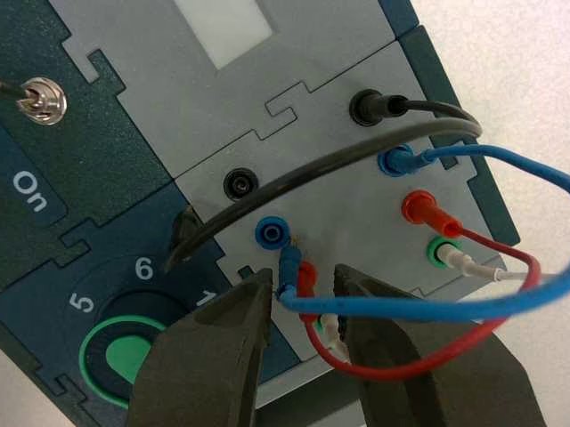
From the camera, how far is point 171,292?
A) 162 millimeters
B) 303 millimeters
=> A
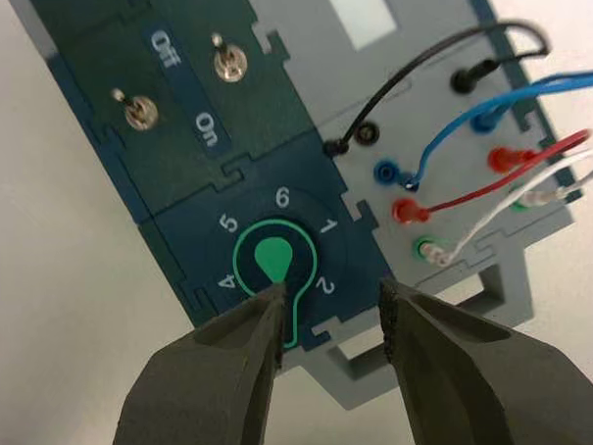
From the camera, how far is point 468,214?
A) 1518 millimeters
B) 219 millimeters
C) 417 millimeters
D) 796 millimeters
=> B
